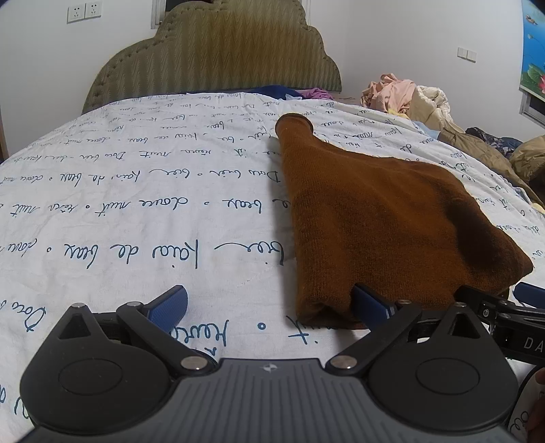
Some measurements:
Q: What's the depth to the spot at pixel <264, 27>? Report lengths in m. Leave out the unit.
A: 1.26
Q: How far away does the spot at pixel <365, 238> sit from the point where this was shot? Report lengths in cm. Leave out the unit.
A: 16
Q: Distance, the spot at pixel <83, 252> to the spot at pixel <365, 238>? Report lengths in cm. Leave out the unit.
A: 20
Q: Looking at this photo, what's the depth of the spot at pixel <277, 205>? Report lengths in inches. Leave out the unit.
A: 9
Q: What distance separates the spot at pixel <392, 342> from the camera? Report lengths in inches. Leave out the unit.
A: 3
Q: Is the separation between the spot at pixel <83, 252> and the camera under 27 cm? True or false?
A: True
